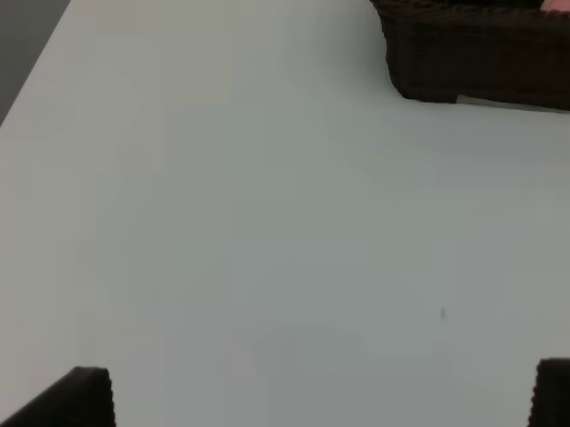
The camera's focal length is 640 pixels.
Taking pixel (485, 147) as the closer one, how much farther is pixel (71, 28)? Give it in m. Leave out the unit. 0.091
Given 0.58 m, is pixel (115, 263) nearer the camera than that? Reply YES or NO. YES
How far back from the lens is pixel (276, 419)? Give it in m. Leave out the unit. 0.376
